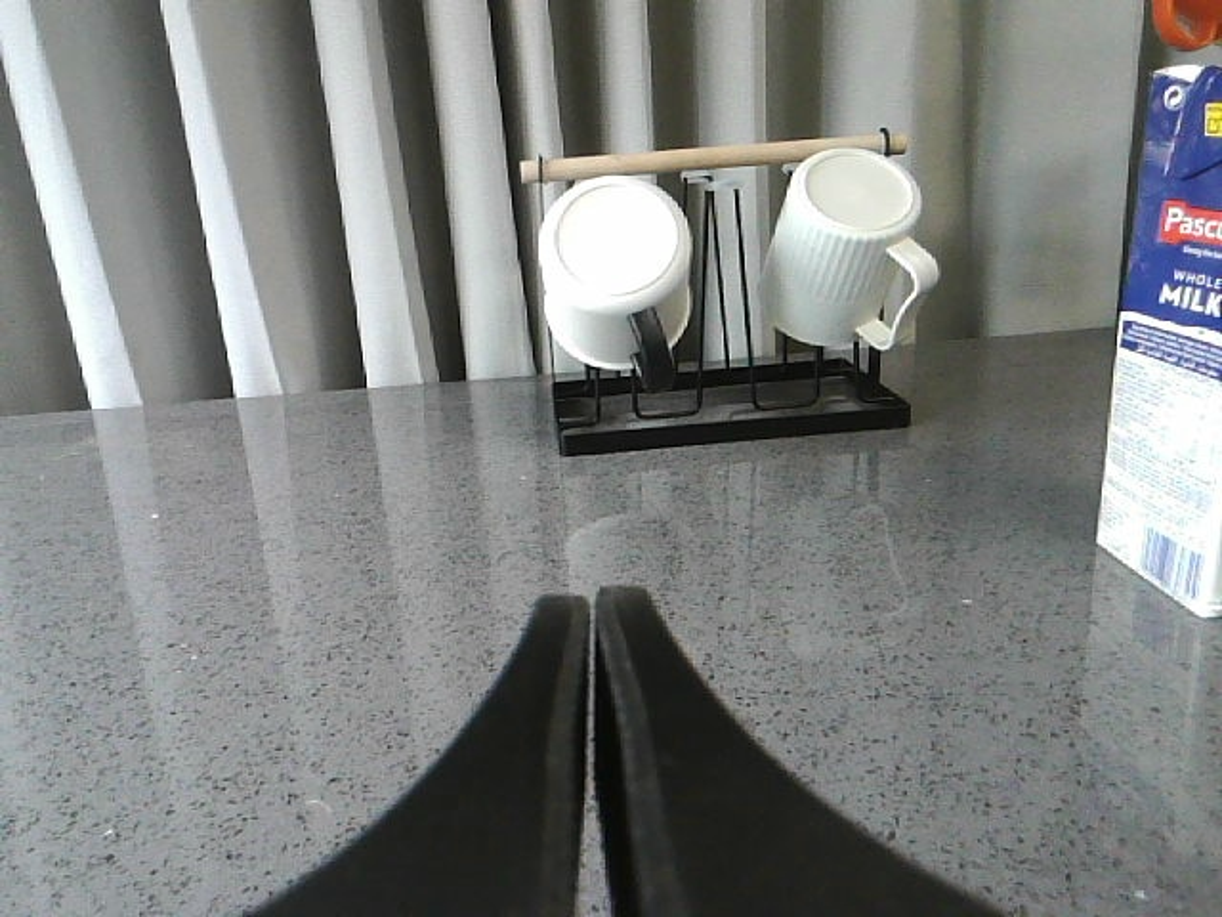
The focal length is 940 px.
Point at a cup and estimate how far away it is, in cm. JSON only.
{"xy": [842, 243], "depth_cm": 52.8}
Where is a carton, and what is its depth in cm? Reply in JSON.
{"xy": [1159, 511], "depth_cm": 38.3}
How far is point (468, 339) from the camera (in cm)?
77.9
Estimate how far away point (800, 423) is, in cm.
59.2
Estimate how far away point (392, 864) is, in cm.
6.3
